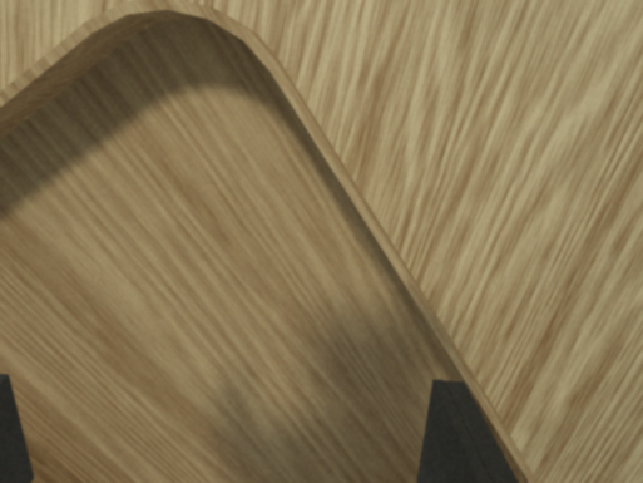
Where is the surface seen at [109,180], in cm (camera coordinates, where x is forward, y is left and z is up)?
(21.6, 9.5, 2.7)

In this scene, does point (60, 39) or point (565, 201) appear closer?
point (60, 39)

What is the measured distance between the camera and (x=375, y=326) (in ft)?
0.837

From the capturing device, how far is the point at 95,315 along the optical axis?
24.0cm

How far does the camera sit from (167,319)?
244 mm

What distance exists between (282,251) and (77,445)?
171 mm

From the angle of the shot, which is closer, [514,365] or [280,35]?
[280,35]

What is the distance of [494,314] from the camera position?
0.857ft

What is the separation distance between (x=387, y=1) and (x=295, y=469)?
0.830ft

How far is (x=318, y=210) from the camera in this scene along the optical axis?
229mm

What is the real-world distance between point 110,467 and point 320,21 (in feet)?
0.875

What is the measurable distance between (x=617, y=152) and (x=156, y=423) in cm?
27.3

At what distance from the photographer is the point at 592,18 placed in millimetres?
211

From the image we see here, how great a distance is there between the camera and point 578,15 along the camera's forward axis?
21.0 centimetres

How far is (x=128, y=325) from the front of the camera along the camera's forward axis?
244 millimetres

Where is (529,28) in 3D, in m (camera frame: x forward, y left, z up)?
(0.210, -0.085, 0.087)
